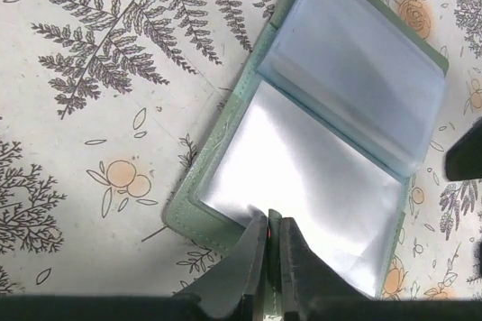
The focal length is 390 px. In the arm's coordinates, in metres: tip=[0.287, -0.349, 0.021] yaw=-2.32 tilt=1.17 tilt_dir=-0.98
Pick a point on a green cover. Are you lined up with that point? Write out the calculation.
Green cover: pixel (203, 224)
Spot straight below the gripper: (258, 227)
Error right in the picture ≈ -0.024 m
Error up in the picture ≈ -0.001 m
Picture right, in the arm's axes = (cos(yaw), sin(yaw)) = (cos(-2.32), sin(-2.32)) = (-0.681, -0.732)
Picture up, in the arm's axes = (-sin(yaw), cos(yaw)) = (0.732, -0.681)
Move = error right · picture right + error up · picture up = -0.024 · (-0.681, -0.732) + (-0.001) · (0.732, -0.681) = (0.016, 0.018) m
Goal = tip + move = (0.287, -0.349) + (0.016, 0.018) = (0.303, -0.331) m
Length of the move = √(0.016² + 0.018²) = 0.024 m
Lined up (within 0.02 m)? 0.024 ≥ 0.02, so no
